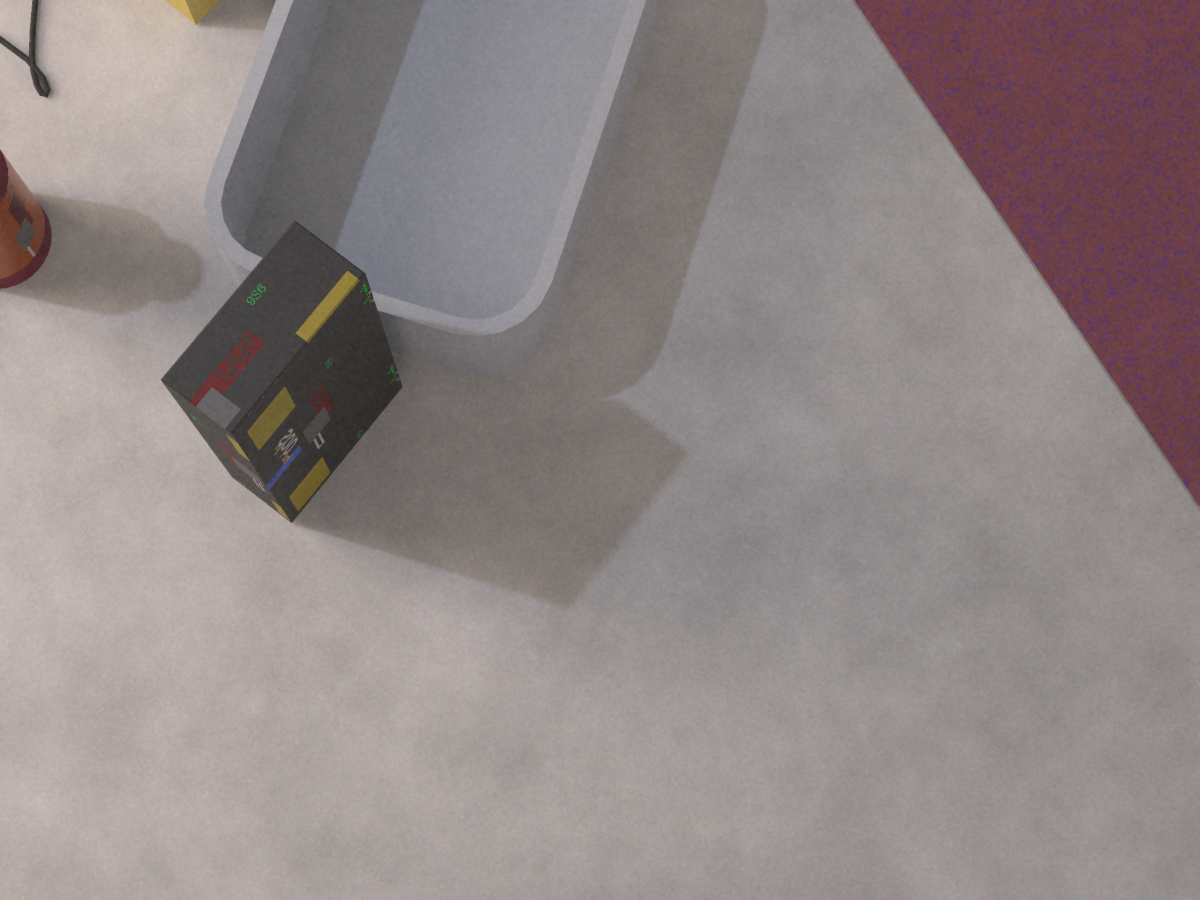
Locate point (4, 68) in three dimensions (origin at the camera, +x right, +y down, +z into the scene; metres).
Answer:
(-0.304, -0.195, 1.133)

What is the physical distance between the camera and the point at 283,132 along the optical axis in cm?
112.2

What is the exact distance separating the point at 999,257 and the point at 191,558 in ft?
1.40

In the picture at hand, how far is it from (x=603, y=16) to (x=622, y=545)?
27.6 centimetres

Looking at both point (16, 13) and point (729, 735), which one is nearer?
point (729, 735)

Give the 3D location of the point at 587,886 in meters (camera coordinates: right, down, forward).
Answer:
(-0.006, 0.205, 1.040)

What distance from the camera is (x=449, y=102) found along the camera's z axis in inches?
44.33

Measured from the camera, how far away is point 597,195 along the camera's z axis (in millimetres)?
1118

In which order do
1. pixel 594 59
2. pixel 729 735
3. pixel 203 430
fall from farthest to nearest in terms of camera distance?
1. pixel 594 59
2. pixel 729 735
3. pixel 203 430

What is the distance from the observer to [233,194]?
1.06 meters

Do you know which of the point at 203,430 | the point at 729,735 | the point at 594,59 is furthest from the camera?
the point at 594,59

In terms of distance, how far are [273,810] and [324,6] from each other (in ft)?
1.33

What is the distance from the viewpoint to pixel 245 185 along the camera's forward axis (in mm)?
1082

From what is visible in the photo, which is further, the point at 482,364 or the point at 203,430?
the point at 482,364

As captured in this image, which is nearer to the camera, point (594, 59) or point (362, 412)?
point (362, 412)

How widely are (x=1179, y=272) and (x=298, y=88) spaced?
118.1cm

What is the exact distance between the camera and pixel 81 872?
1.04 metres

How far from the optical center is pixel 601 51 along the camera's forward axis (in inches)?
44.59

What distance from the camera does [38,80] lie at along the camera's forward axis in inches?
44.45

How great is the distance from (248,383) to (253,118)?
0.672 ft

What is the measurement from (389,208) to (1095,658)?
1.351ft

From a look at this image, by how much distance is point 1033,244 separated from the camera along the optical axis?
208.5 cm

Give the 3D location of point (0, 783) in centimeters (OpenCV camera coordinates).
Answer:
(-28.4, 15.8, 105.0)
